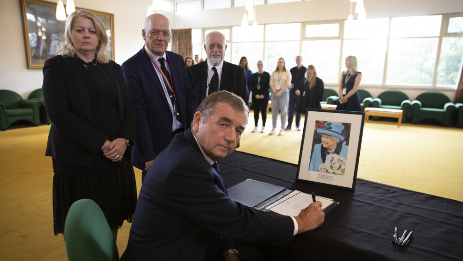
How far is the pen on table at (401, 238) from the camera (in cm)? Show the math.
Edge pixels: (406, 229), (398, 244)
Physical size ≈ 6.4 cm
Apparent size = √((406 − 398)² + (244 − 229)²) = 17 px
Focal length ≈ 290 px
Distance = focal length × physical size ÷ apparent size = 290 × 6.4 ÷ 17 = 109.2 cm
